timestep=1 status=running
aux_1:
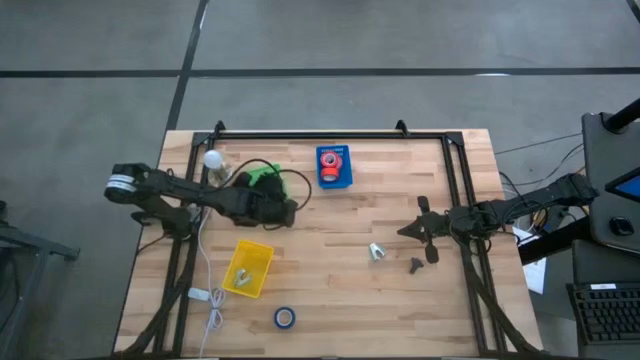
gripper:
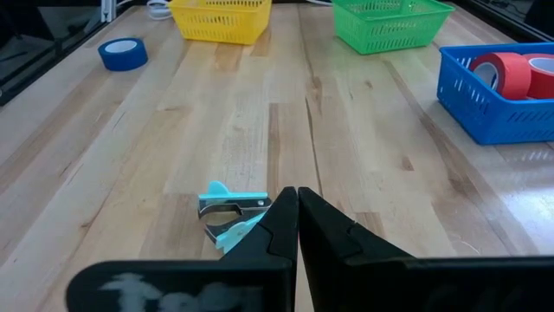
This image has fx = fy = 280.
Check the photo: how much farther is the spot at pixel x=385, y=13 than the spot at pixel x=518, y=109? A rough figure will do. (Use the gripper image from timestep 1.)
26 cm
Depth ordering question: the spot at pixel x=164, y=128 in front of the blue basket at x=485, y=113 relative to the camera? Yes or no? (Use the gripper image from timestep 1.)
no
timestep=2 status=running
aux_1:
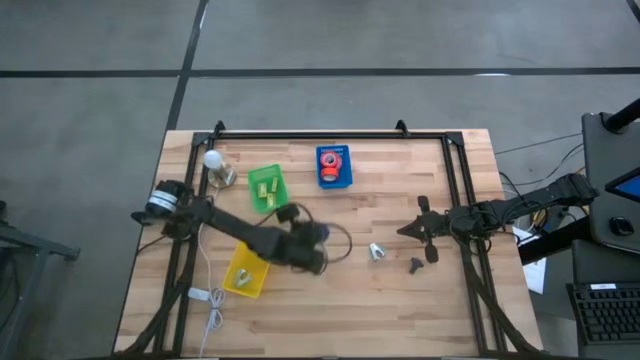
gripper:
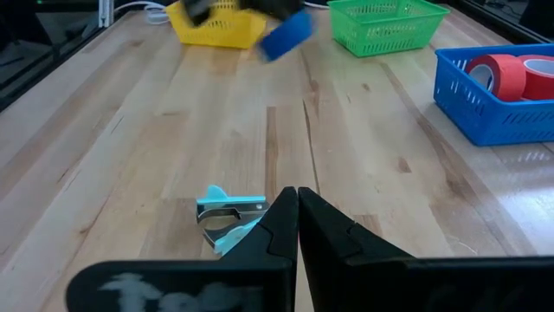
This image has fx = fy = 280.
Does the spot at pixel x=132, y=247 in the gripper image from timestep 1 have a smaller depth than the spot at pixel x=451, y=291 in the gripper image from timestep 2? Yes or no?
no
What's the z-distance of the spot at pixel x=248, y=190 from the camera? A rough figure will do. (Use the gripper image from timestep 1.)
24 cm
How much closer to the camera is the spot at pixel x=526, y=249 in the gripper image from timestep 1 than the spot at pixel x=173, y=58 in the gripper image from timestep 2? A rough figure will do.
25 cm
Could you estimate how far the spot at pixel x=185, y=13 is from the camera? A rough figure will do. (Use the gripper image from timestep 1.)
44 cm
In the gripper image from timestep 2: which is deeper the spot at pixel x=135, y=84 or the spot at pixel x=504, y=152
the spot at pixel x=135, y=84
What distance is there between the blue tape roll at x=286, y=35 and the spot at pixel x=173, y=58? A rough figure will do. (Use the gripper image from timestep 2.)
24 cm
